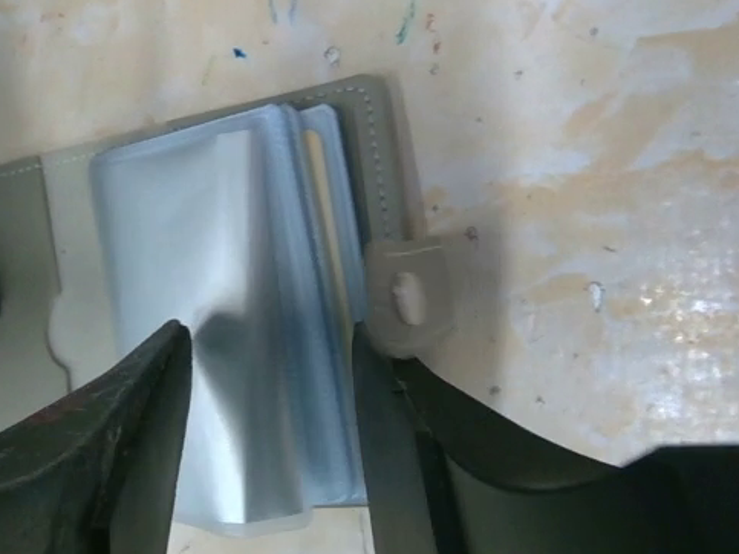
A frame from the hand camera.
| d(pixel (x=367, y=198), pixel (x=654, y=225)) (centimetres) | 6.5 |
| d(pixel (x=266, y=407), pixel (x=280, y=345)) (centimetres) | 1.4 |
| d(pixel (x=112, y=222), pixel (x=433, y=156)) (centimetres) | 8.8 |
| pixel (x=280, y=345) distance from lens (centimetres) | 15.2 |
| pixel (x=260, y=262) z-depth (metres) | 0.149 |
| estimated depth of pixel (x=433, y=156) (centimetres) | 16.2 |
